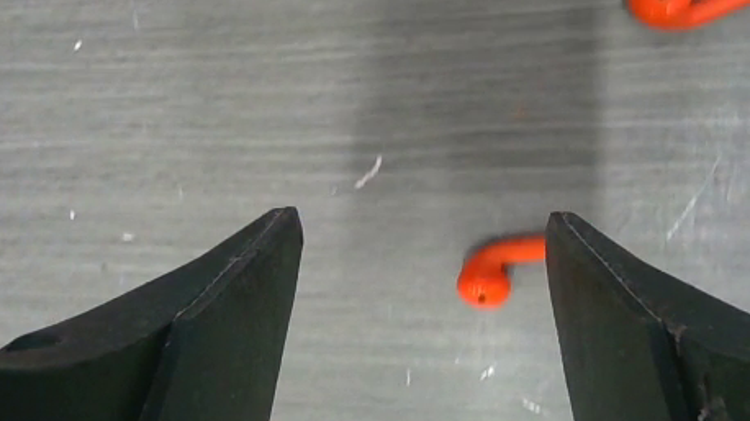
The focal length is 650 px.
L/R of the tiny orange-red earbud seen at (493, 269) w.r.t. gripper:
right
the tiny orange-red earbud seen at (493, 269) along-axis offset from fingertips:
1cm
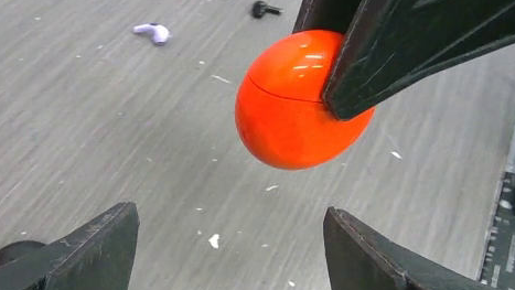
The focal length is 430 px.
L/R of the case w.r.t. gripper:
right
